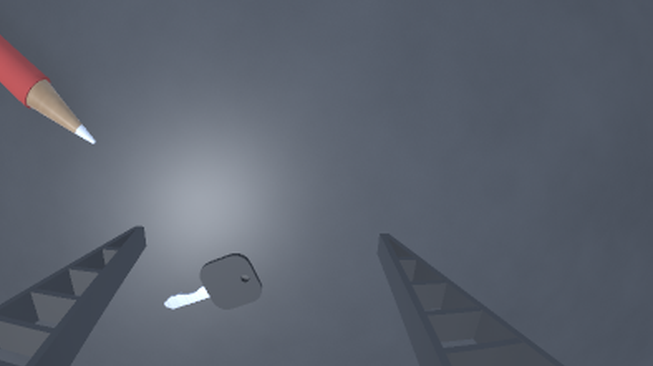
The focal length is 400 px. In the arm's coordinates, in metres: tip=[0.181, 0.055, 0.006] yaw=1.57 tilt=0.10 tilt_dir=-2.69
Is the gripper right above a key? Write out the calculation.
Key: at (222, 284)
Where the gripper would land: (267, 216)
Error right in the image ~ -0.021 m
Error up in the image ~ -0.035 m
Image right, in the arm's axes = (cos(yaw), sin(yaw)) = (cos(1.57), sin(1.57)) = (0.001, 1.000)
Image up, in the arm's axes = (-sin(yaw), cos(yaw)) = (-1.000, 0.001)
Move = error right * image right + error up * image up = -0.021 * (0.001, 1.000) + (-0.035) * (-1.000, 0.001) = (0.035, -0.021) m
Goal = tip + move = (0.181, 0.055) + (0.035, -0.021) = (0.216, 0.034) m
Distance to move = sqrt(0.035**2 + (-0.021)**2) = 0.041 m
Lined up (within 0.02 m)? 0.041 >= 0.02, so no
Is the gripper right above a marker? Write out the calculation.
Marker: at (9, 65)
Where the gripper would land: (267, 216)
Error right in the image ~ -0.125 m
Error up in the image ~ 0.071 m
Image right, in the arm's axes = (cos(yaw), sin(yaw)) = (cos(1.57), sin(1.57)) = (0.001, 1.000)
Image up, in the arm's axes = (-sin(yaw), cos(yaw)) = (-1.000, 0.001)
Move = error right * image right + error up * image up = -0.125 * (0.001, 1.000) + 0.071 * (-1.000, 0.001) = (-0.071, -0.125) m
Goal = tip + move = (0.181, 0.055) + (-0.071, -0.125) = (0.110, -0.070) m
Distance to move = sqrt((-0.071)**2 + (-0.125)**2) = 0.144 m
Lined up (within 0.02 m)? 0.144 >= 0.02, so no
